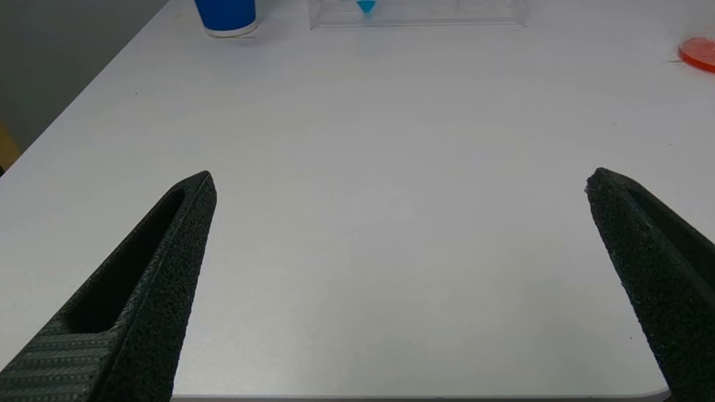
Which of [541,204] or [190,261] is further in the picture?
[541,204]

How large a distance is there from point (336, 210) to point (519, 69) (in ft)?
0.81

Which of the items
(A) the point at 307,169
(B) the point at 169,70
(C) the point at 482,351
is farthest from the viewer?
(B) the point at 169,70

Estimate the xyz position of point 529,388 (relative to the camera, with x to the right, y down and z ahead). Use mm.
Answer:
(77, 84, 209)

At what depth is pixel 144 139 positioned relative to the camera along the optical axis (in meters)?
0.38

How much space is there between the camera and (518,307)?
241 mm

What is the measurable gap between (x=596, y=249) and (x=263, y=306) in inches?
7.43

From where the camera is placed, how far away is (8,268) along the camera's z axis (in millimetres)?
283

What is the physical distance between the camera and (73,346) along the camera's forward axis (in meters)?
0.07

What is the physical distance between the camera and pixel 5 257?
0.29 meters

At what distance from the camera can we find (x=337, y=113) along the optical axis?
391mm

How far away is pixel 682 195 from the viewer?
0.29 m

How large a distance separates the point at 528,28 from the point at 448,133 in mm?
230

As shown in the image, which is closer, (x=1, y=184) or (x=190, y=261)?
(x=190, y=261)

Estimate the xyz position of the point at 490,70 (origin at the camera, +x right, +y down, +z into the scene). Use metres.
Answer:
(0.123, -0.121, 0.434)

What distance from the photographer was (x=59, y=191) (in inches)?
13.16

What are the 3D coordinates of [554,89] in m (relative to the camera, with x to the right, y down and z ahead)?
(0.171, -0.097, 0.404)

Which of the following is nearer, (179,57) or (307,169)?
(307,169)

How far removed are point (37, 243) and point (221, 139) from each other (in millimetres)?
140

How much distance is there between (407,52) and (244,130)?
19.2cm

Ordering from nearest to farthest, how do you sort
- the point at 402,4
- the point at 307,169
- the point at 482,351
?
the point at 482,351 → the point at 307,169 → the point at 402,4

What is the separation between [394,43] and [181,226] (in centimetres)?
43.1

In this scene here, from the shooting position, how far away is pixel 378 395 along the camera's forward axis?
0.21 metres
